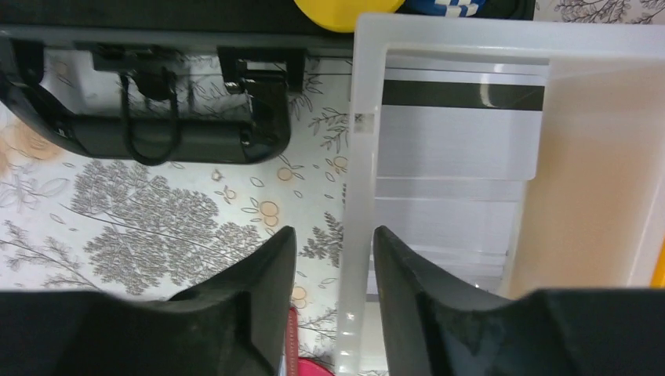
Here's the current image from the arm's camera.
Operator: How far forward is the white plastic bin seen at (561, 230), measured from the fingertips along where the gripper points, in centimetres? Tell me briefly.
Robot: 1.2 centimetres forward.
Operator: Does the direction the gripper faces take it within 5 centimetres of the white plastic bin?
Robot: no
